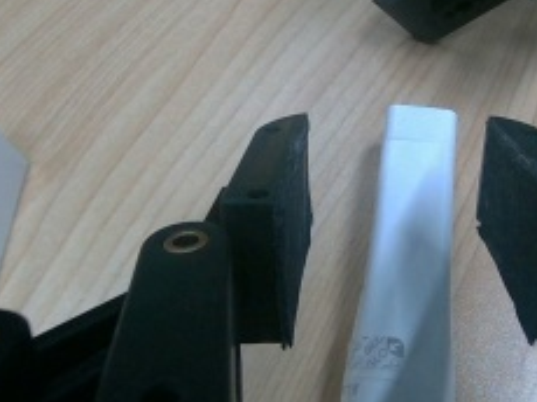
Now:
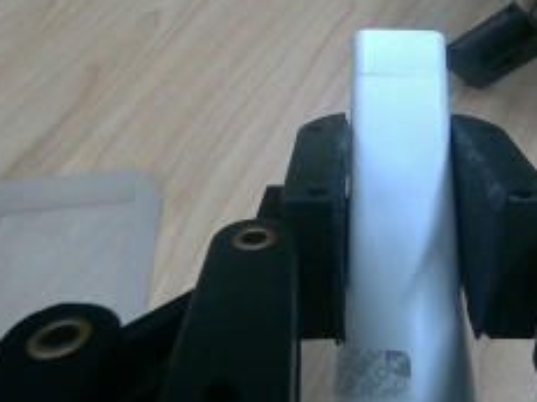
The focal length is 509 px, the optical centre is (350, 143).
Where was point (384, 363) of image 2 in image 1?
moved
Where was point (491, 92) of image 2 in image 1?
[446, 48]
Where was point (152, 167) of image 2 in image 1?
[22, 123]
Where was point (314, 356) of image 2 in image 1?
hidden
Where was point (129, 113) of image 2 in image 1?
[0, 56]
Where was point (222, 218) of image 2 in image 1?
[105, 190]
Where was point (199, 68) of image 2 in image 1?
[96, 6]
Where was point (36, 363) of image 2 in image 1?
on the gripper
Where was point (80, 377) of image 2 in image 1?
on the gripper
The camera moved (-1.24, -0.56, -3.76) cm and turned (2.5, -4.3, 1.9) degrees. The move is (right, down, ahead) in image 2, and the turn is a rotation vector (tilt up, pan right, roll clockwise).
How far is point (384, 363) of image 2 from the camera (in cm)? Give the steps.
Match in image 1: it moved, so can't triangulate
Estimated depth ≈ 7.8 cm
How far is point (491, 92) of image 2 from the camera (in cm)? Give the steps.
Match in image 1: (446, 48)
Lens distortion: small
Without the rotation = (446, 48) rotated by (-2.5, 4.3, -1.9) degrees = (482, 66)
Shift in y = 66 - 92 = -26 px
Pixels from centre = 66 - 143 = -77 px
Depth = (focal length · move down - pixels from centre · move ahead) / shift = (509 · (-0.56) - (-77) · (-3.76)) / (-26) = (-285.04 - 289.52) / (-26) = -574.56 / (-26) = 22.1 cm
